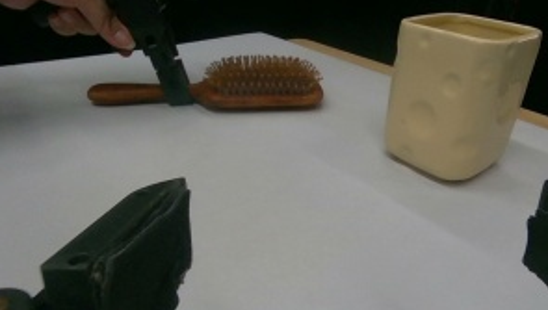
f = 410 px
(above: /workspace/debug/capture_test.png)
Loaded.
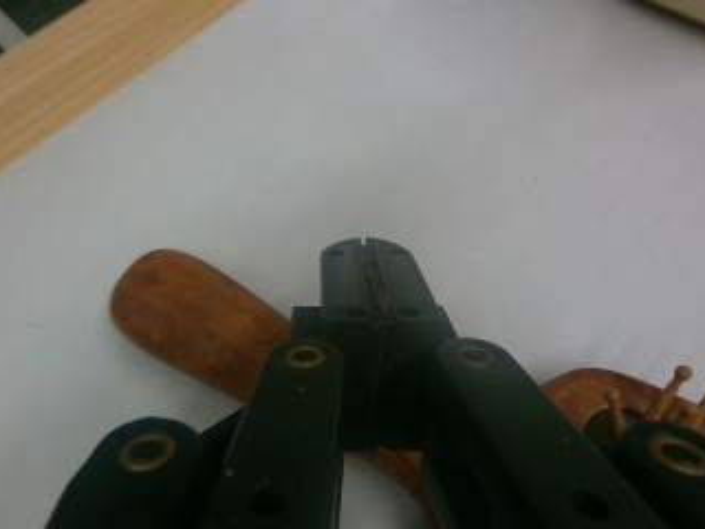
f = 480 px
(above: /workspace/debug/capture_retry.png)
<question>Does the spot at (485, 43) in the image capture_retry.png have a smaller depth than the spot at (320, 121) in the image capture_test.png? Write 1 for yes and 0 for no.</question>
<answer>1</answer>
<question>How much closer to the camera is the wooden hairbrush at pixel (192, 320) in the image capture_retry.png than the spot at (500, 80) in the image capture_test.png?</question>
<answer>0.132 meters</answer>
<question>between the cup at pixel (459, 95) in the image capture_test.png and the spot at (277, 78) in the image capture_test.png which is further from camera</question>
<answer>the spot at (277, 78) in the image capture_test.png</answer>
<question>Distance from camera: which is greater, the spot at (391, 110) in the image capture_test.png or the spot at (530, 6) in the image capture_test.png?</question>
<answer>the spot at (530, 6) in the image capture_test.png</answer>
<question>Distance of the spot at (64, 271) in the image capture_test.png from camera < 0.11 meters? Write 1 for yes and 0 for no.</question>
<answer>1</answer>
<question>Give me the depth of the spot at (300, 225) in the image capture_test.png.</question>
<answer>roughly 0.261 meters</answer>
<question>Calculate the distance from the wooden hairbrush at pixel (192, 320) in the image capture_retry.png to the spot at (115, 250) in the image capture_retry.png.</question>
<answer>roughly 0.052 meters</answer>
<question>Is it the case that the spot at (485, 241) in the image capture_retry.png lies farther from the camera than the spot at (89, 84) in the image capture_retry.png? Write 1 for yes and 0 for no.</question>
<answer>0</answer>
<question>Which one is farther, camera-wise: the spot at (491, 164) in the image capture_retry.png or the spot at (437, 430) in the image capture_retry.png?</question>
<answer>the spot at (491, 164) in the image capture_retry.png</answer>
